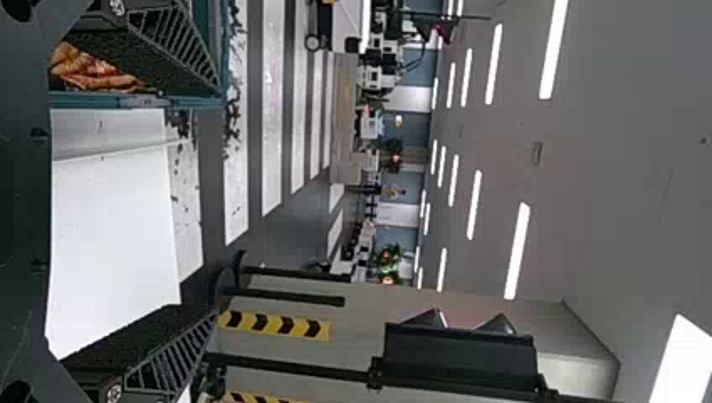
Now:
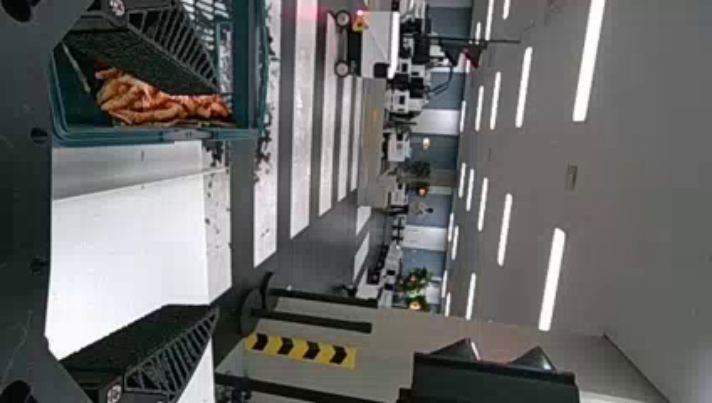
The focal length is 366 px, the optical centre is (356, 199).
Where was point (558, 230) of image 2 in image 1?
[523, 205]
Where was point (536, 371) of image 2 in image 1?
[499, 336]
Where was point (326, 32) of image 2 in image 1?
[295, 5]
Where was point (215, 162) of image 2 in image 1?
[181, 137]
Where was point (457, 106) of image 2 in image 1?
[429, 83]
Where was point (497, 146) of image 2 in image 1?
[468, 124]
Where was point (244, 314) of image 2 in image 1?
[217, 293]
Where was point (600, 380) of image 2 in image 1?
[557, 342]
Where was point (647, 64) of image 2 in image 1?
[608, 43]
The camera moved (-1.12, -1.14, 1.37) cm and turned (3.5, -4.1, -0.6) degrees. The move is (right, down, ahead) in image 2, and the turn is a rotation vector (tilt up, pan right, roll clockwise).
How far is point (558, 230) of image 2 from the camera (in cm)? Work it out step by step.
Same point in image 1: (523, 205)
Lens distortion: small
With the camera's turn undone = (523, 205) rotated by (-3.5, 4.1, 0.6) degrees = (556, 230)
Parallax in x = 556 - 558 = -2 px, too small to triangulate
Depth ~ 397.8 cm
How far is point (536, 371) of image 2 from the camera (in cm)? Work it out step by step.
Same point in image 1: (499, 336)
Lens distortion: small
With the camera's turn undone = (499, 336) rotated by (-3.5, 4.1, 0.6) degrees = (533, 369)
Parallax in x = 533 - 536 = -3 px, too small to triangulate
Depth ~ 162.2 cm
